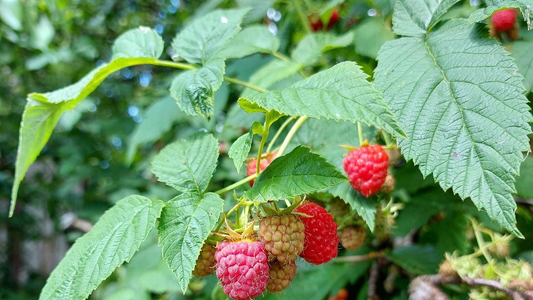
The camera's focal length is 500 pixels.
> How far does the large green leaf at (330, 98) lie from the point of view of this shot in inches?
From where the picture was taken, the large green leaf at (330, 98) is about 6.2 in away.
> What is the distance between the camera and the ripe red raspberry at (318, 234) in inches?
Looking through the camera, the ripe red raspberry at (318, 234) is about 7.2 in away.
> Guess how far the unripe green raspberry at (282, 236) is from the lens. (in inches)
The camera sees the unripe green raspberry at (282, 236) at a depth of 6.6 in.
